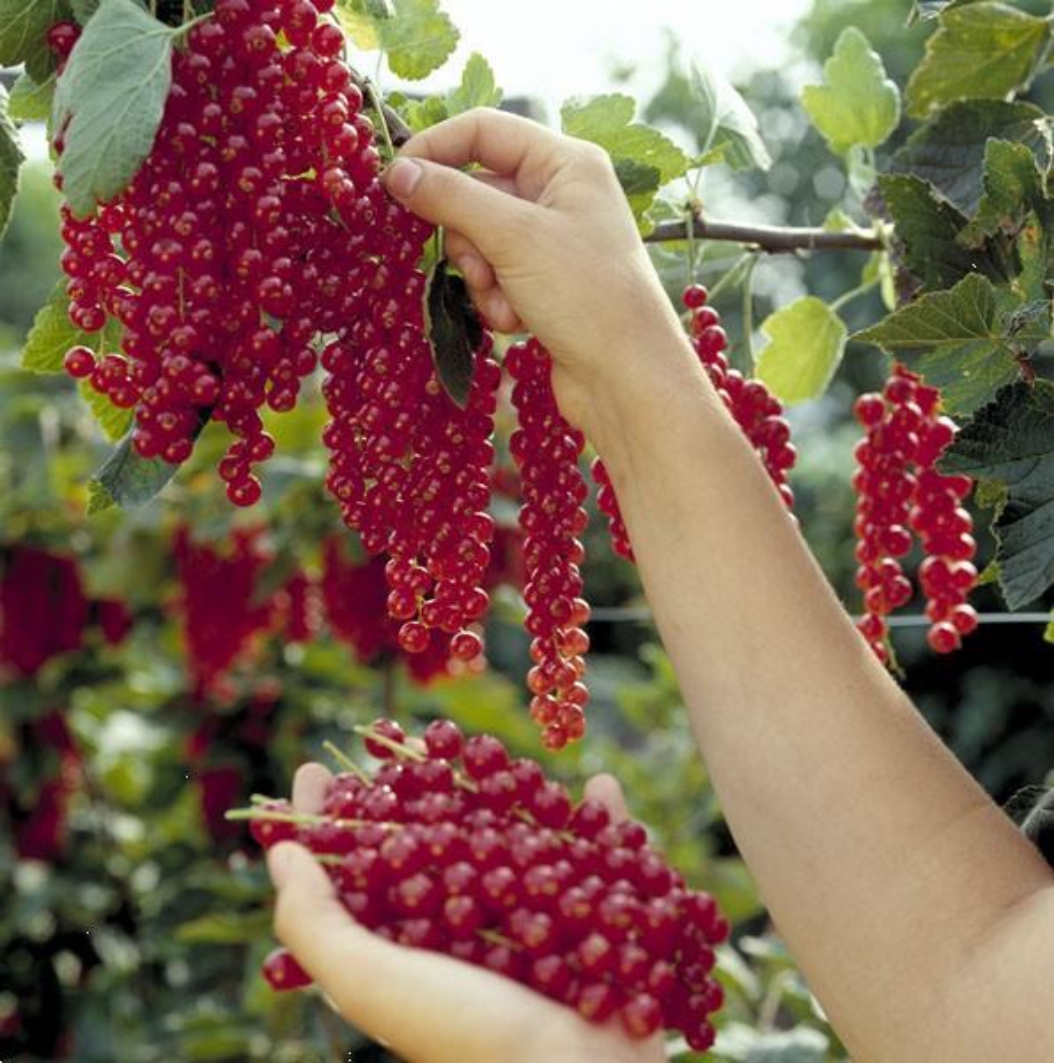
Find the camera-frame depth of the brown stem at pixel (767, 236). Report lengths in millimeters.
About 822 millimeters.

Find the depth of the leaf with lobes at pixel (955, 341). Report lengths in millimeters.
About 746 millimeters.

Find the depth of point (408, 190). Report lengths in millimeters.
About 662 millimeters.

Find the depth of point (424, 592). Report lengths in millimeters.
About 694 millimeters.

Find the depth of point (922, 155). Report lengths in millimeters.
About 848 millimeters.

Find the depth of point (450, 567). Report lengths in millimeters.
About 687 millimeters.

